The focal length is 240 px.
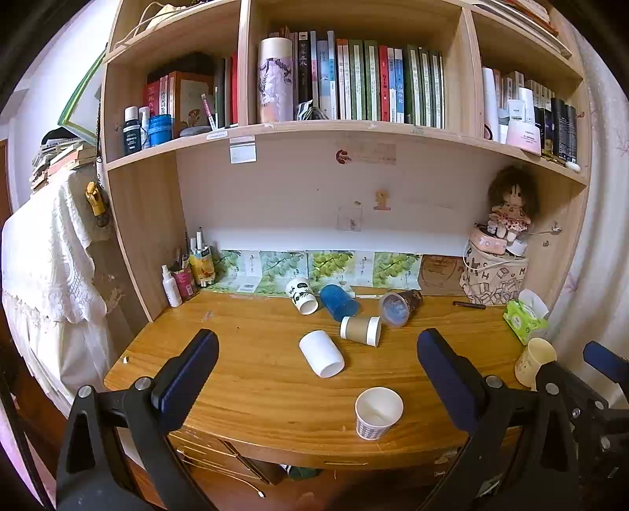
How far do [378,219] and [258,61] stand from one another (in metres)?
0.527

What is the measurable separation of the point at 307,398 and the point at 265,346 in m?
0.171

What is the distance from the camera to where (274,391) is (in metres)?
0.419

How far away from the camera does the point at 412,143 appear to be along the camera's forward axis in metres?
0.576

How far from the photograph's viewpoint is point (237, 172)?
26.08 inches

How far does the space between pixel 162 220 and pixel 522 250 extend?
1103 millimetres

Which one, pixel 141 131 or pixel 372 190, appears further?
pixel 372 190

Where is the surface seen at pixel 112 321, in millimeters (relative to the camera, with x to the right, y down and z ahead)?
(-564, 165, 481)

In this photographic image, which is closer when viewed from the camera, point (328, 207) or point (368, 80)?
point (368, 80)

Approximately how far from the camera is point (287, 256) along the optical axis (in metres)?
0.770

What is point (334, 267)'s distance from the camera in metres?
0.771

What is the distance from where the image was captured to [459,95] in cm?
31.9

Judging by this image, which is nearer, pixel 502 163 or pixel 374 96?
pixel 374 96

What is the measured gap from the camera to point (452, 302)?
0.653m

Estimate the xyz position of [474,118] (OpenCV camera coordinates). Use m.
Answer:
(0.268, -0.244, 0.288)

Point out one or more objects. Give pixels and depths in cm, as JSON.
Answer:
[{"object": "brown paper cup", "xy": [361, 330], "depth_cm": 50.4}, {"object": "blue cup", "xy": [337, 302], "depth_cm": 60.5}, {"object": "white cup", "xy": [321, 352], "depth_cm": 44.9}, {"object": "checked paper cup", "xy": [378, 412], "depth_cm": 32.4}, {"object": "pen holder", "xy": [188, 275], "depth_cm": 68.5}, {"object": "panda-print cup", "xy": [301, 295], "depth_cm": 62.2}]

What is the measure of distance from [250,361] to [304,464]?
0.252 m

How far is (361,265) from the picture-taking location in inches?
29.89
